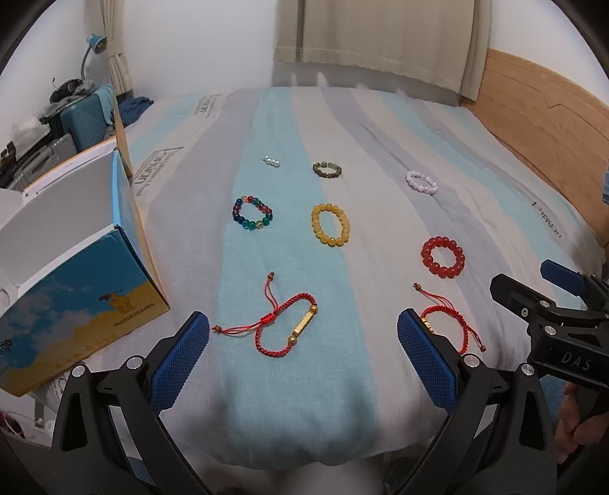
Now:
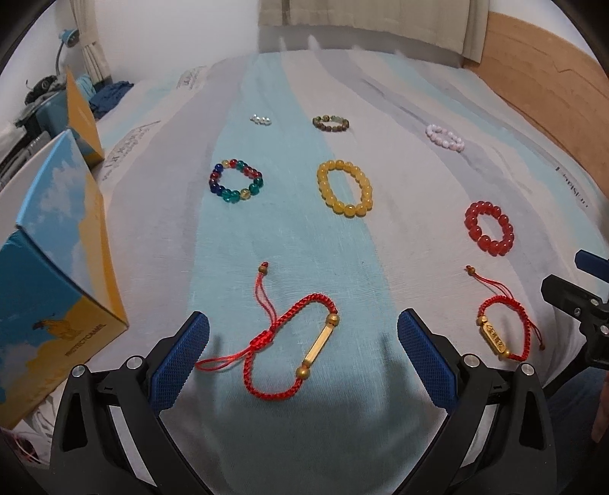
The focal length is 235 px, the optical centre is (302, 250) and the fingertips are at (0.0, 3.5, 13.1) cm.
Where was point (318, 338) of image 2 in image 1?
[303, 318]
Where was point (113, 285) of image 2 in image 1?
[157, 279]
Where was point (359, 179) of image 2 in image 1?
[341, 219]
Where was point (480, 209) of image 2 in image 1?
[436, 243]
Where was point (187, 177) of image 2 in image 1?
[214, 206]
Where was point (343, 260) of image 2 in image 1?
[323, 274]
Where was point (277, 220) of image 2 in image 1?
[280, 245]
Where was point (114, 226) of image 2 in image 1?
[154, 237]
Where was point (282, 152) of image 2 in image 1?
[287, 194]
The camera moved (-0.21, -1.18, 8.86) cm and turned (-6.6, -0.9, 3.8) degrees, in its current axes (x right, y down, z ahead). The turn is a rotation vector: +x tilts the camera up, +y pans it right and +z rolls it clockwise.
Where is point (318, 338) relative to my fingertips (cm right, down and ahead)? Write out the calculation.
Same point in image 1: (303, 318)
Lens distortion: small
With the camera's turn undone = (303, 318) rotated by (6.6, 0.9, -3.8) degrees = (310, 289)
Parallax in y = 289 - 338 = -49 px
Pixels from centre = 289 - 250 = 39 px
Depth = (focal length * move down - pixels from centre * move ahead) / parallax = (235 * (-1.18) - 39 * 8.86) / (-49) = (-277.3 - 345.54) / (-49) = -622.84 / (-49) = 12.7 cm
Right of the camera ≈ 0.9 cm
Down from the camera ≈ 5.0 cm
From the fingertips = (right, down, depth) - fingertips = (0.9, 5.0, 12.7) - (0.0, 3.5, 13.1) = (0.9, 1.5, -0.4) cm
Between the fingers? maybe
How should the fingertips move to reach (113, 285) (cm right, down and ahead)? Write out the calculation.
Same point in image 1: (157, 279)
Lens distortion: too large to triangulate
Estimated depth ≈ 14.8 cm
Right of the camera ≈ -15.9 cm
Down from the camera ≈ 2.9 cm
From the fingertips = (right, down, depth) - fingertips = (-15.9, 2.9, 14.8) - (0.0, 3.5, 13.1) = (-15.9, -0.6, 1.7) cm
Between the fingers? no
